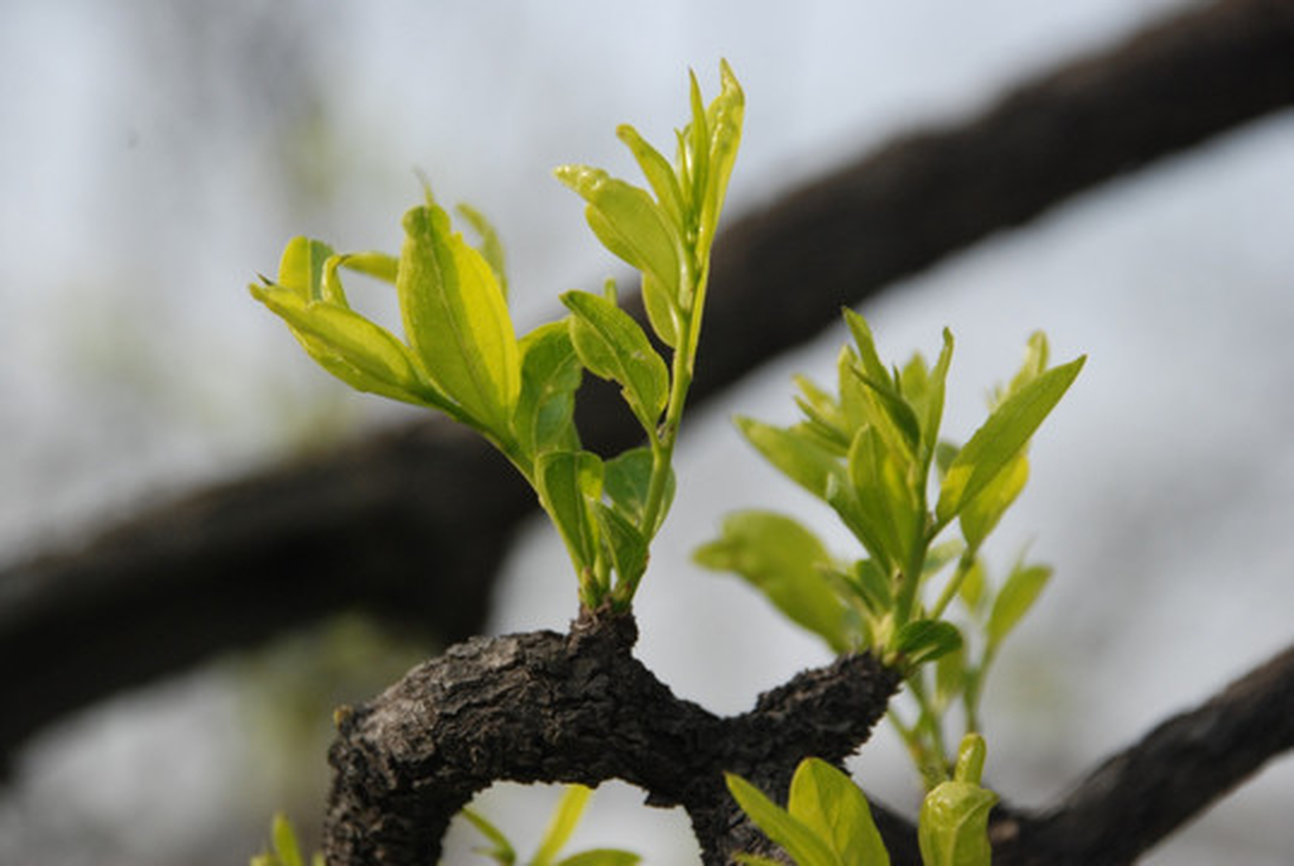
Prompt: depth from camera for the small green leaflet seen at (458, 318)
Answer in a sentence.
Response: I'd estimate 9.5 inches.

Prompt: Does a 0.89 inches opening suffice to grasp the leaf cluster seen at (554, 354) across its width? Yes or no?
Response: No.

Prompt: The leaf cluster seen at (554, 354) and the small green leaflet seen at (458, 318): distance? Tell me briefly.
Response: Estimated: 0.7 inches.

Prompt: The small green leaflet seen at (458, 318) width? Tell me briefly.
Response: 0.5 inches wide.

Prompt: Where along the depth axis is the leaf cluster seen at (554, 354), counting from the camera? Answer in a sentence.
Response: That's 10.0 inches.

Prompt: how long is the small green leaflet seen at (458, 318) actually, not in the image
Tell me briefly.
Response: Maybe 1.2 inches.

